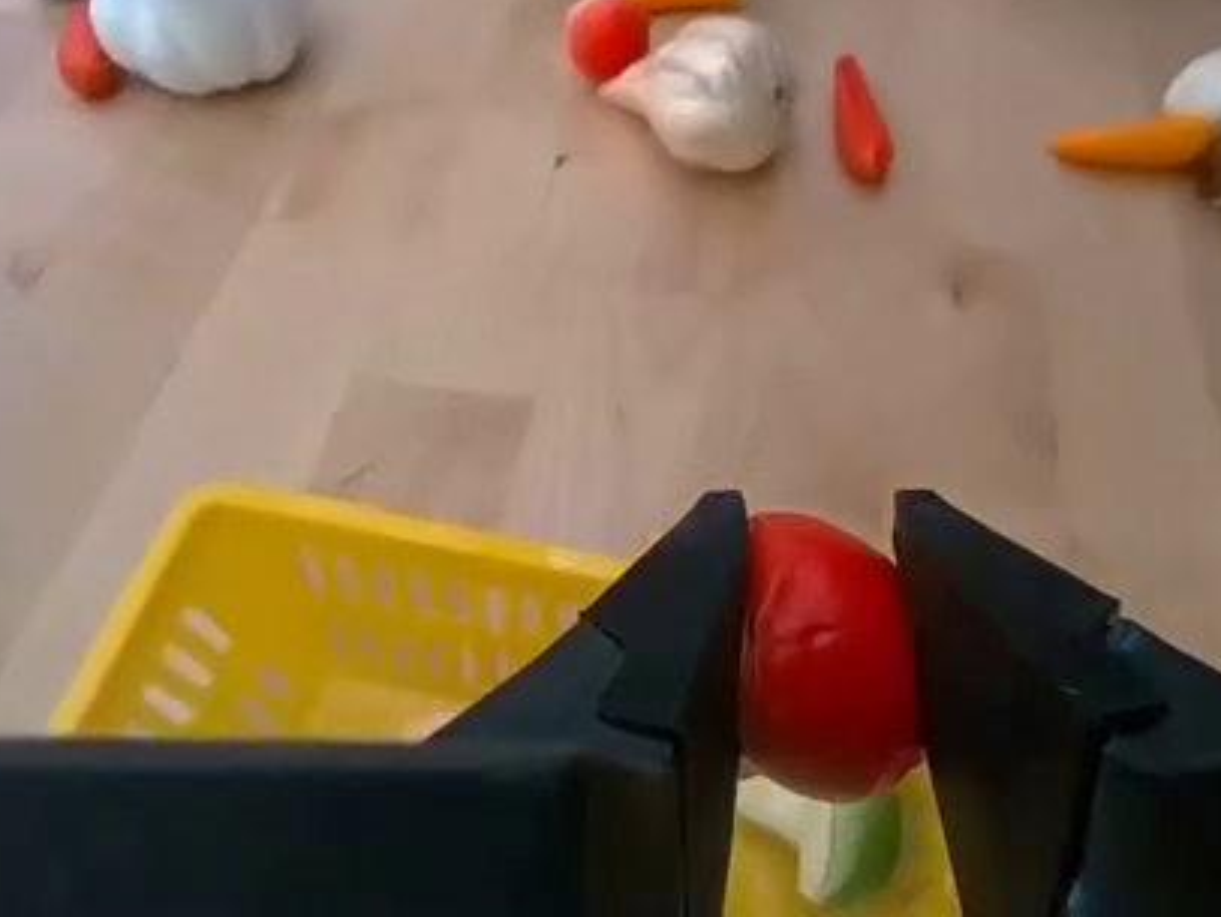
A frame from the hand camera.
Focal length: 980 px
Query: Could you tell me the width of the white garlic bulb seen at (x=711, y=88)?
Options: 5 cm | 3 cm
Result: 5 cm
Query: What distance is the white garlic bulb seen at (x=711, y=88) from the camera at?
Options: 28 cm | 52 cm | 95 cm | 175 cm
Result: 28 cm
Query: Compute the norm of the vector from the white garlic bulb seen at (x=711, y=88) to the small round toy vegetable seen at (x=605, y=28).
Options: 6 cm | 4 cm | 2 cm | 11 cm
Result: 6 cm
